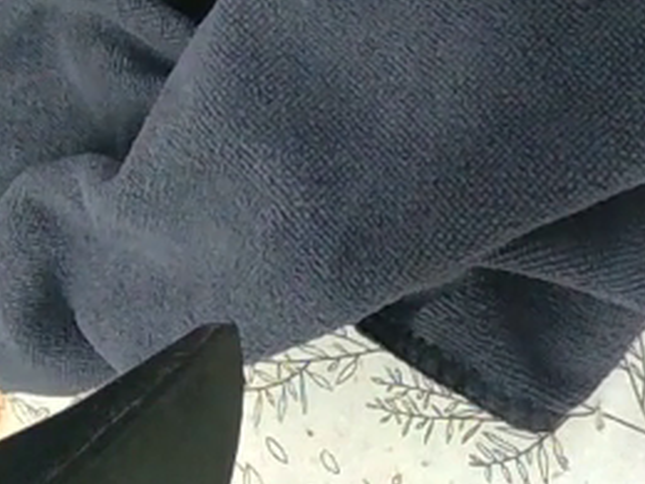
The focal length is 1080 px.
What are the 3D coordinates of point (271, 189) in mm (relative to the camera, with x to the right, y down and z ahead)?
(-8, -9, 186)

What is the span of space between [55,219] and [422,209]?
9.3cm

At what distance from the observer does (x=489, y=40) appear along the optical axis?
0.561ft

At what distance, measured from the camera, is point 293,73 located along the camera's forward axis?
0.18 metres

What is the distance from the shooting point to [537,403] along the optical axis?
0.647ft

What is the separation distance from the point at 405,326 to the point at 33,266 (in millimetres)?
87

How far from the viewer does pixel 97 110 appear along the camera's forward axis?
23.9cm

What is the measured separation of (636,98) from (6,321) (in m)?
0.15

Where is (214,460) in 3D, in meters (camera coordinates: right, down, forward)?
(-0.013, 0.027, 0.137)

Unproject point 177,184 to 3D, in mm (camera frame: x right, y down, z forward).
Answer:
(-25, -10, 197)

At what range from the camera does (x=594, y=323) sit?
7.68 inches

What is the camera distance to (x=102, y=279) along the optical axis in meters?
0.23

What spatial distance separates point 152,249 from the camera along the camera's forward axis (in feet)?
0.70

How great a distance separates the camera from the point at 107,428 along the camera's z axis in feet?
0.35

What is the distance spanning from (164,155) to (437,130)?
52mm

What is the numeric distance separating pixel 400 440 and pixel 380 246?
0.260 feet

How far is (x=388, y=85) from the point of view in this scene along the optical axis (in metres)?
0.18

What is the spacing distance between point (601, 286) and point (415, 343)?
0.04 meters
